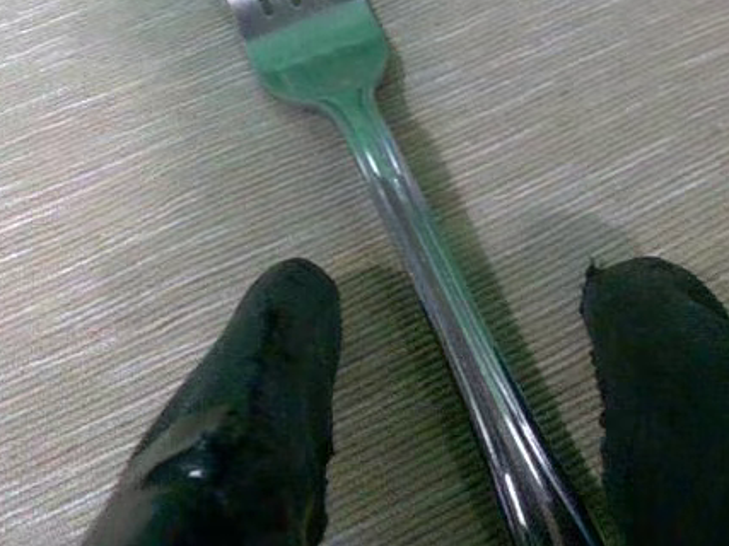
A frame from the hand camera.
depth of pixel [624, 321]
Along the camera's viewing axis, pixel [624, 321] is 89mm out.
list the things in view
fork, two dark gripper fingers, striped surface
What's the distance to pixel [651, 116] from the camera position?
The camera sees pixel [651, 116] at a depth of 117mm.
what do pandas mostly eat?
Giant pandas mostly eat bamboo.
Need the closer of pixel [425, 540] and pixel [690, 425] to the camera.
Between pixel [425, 540] and pixel [690, 425], the one closer to the camera is pixel [690, 425].
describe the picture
A shiny metal fork lies diagonally on a pale, finely striped surface between two dark gripper fingers, with a green tint on part of it.
Let me know the depth of the slim silver fork @ [383, 162].
In this image, the depth of the slim silver fork @ [383, 162] is roughly 112mm.
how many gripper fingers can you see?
There are two gripper fingers in view.
